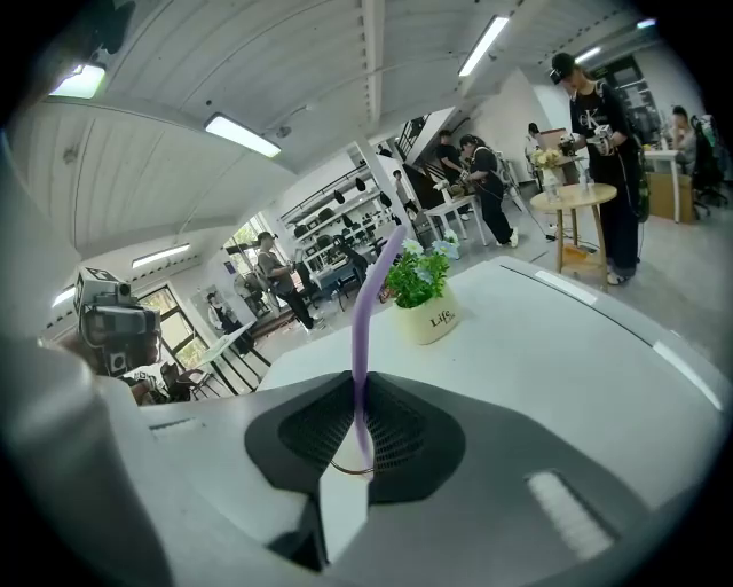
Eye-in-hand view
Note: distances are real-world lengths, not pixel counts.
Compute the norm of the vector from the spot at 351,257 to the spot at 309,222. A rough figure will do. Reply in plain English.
The spot at 309,222 lies at a distance from the spot at 351,257 of about 1.5 metres.
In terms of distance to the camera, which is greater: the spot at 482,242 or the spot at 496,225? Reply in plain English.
Of the spot at 482,242 and the spot at 496,225, the more remote from the camera is the spot at 482,242.
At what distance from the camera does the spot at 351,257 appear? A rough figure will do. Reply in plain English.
The photo places the spot at 351,257 at a depth of 2.4 metres.
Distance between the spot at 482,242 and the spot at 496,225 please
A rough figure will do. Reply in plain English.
The Euclidean distance from the spot at 482,242 to the spot at 496,225 measures 0.6 metres.
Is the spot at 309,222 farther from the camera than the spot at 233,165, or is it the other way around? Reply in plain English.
Looking at the spot at 309,222 and the spot at 233,165, the one further back is the spot at 309,222.
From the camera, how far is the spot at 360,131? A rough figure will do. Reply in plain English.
The spot at 360,131 lies at roughly 2.7 metres from the camera.
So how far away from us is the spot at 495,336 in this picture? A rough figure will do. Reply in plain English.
Measured from the camera, the spot at 495,336 is 0.2 metres away.
